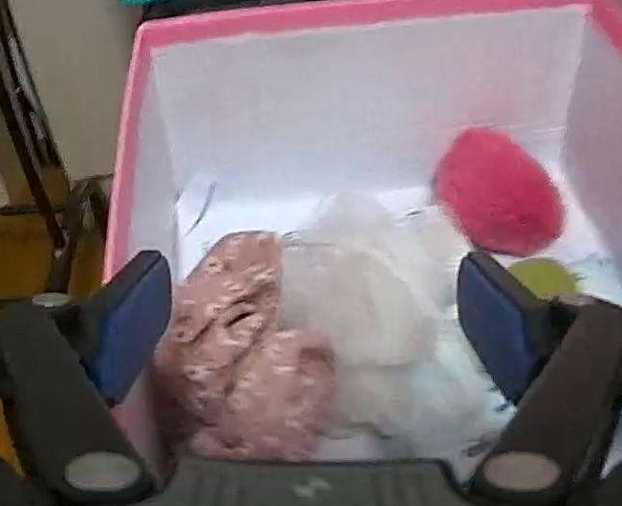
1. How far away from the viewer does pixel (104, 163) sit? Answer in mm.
1173 mm, roughly.
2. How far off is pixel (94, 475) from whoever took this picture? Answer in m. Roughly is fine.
Close to 0.06 m.
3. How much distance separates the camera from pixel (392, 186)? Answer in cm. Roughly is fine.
It's roughly 35 cm from the lens.
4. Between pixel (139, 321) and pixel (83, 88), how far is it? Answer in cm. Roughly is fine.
102 cm
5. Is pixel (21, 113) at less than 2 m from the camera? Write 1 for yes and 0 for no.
1
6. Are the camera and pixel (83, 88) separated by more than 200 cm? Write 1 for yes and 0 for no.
0
